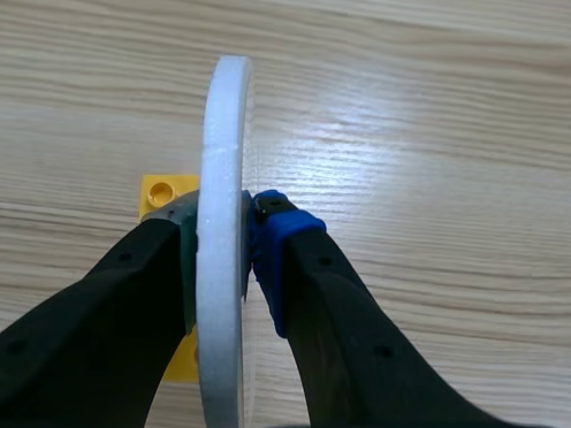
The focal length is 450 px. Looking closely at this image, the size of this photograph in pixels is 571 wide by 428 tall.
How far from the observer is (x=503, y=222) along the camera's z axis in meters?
0.223

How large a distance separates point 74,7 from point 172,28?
5.3 centimetres

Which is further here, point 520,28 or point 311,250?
point 520,28

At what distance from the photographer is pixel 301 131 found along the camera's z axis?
226 millimetres

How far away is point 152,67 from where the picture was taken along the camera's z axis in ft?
0.747

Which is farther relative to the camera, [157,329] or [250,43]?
[250,43]

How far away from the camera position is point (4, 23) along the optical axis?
226 millimetres

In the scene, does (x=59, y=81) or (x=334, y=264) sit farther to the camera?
(x=59, y=81)

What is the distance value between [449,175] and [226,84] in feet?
0.546

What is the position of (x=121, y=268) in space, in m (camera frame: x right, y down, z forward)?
(-0.031, 0.010, 0.085)

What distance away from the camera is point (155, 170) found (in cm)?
21.1

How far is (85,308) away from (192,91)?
0.572 feet

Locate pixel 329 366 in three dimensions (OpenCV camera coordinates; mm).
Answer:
(7, 24, 72)

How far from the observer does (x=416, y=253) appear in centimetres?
21.4

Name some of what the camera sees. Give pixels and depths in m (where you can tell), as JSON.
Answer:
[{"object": "yellow toy brick", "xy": [160, 193]}, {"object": "thin white disc", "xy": [226, 119], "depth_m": 0.087}]

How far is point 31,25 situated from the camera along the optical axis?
227mm

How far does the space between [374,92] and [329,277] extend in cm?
17.8

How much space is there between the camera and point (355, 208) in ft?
0.712
